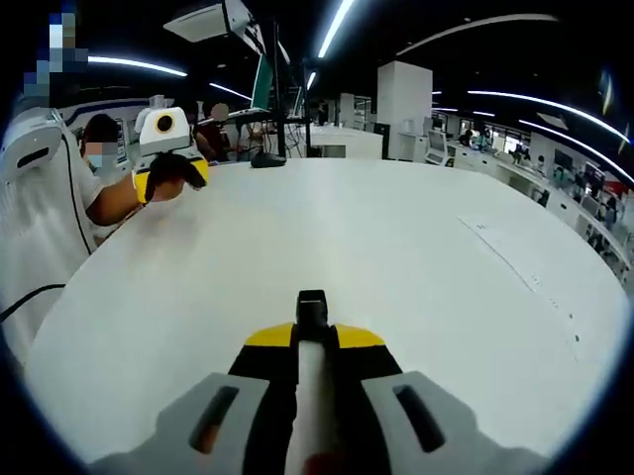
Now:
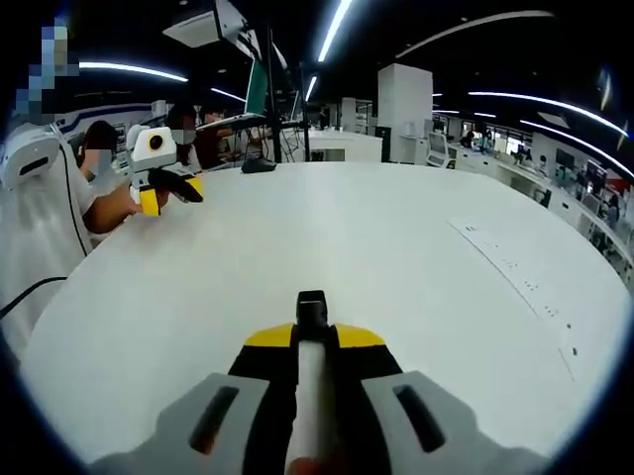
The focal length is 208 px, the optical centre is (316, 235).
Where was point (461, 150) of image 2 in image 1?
[460, 149]
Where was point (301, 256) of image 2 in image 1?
[329, 253]
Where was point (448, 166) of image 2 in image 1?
[447, 164]
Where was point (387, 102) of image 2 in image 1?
[386, 99]
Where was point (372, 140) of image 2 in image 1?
[373, 136]
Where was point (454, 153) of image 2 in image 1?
[453, 151]
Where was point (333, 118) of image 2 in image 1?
[331, 114]
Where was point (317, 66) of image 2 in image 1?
[317, 62]
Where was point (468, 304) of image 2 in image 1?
[487, 297]
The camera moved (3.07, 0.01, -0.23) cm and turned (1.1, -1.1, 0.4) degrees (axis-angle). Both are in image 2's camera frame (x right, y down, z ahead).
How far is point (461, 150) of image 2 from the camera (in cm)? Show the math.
In image 1: (460, 149)
Lens distortion: too large to triangulate
Depth by eye ≈ 208.0 cm
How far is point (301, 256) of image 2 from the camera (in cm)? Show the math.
In image 1: (329, 253)
Lens distortion: small
Without the rotation = (329, 253) rotated by (-1.1, 1.1, -0.4) degrees = (333, 257)
Shift in x = 333 - 301 = 32 px
Pixels from centre = 333 - 316 = 17 px
Depth = (focal length * move right - pixels from centre * move ahead) / shift = (208 * 3.07 - 17 * (-0.23)) / 32 = (638.56 - (-3.91)) / 32 = 642.47 / 32 = 20.1 cm
